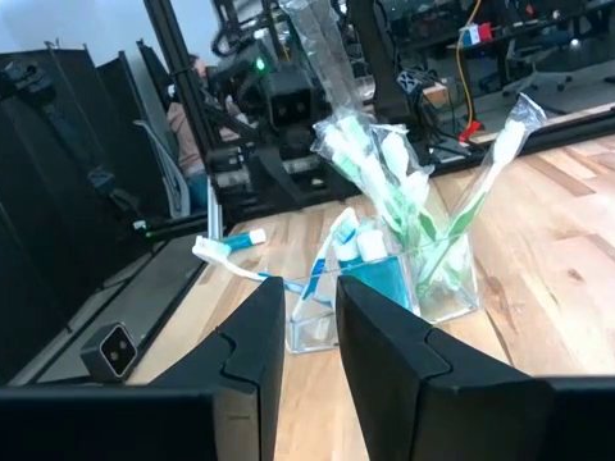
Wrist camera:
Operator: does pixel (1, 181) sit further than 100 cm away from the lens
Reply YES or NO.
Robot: YES
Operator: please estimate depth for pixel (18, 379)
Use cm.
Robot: 214.9 cm
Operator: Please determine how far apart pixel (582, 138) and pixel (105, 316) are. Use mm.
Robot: 2675 mm
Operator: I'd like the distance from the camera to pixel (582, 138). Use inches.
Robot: 27.9 in
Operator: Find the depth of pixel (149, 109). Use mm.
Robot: 3571 mm
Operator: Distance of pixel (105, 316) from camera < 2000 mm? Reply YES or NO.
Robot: NO
